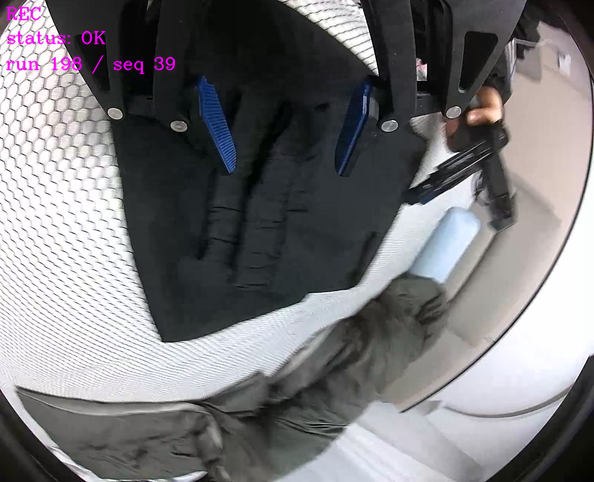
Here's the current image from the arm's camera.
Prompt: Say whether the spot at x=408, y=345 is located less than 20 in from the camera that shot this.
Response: No

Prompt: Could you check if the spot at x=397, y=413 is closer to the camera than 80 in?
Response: Yes

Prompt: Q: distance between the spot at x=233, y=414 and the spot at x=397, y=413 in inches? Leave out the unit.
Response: 56.8

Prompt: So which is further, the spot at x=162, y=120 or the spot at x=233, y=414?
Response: spot at x=233, y=414

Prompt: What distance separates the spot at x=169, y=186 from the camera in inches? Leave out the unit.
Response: 5.2

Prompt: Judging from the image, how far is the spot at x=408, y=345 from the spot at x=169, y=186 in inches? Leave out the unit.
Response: 32.7

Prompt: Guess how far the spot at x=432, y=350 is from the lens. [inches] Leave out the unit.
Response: 41.0

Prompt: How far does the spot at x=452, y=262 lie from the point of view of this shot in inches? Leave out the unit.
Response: 31.4

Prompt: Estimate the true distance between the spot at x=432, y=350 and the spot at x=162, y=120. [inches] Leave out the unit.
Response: 59.7

